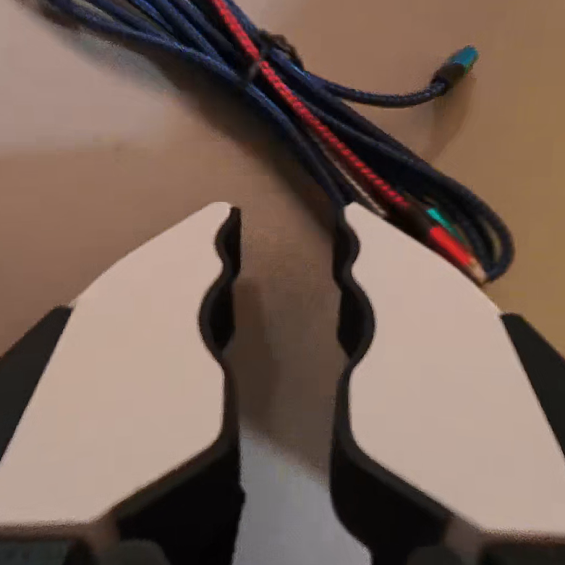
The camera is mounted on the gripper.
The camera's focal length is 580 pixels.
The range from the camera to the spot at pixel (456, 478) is 71 mm.
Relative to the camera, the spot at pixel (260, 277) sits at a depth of 165 mm.
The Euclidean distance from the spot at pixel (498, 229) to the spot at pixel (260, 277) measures 69 mm.
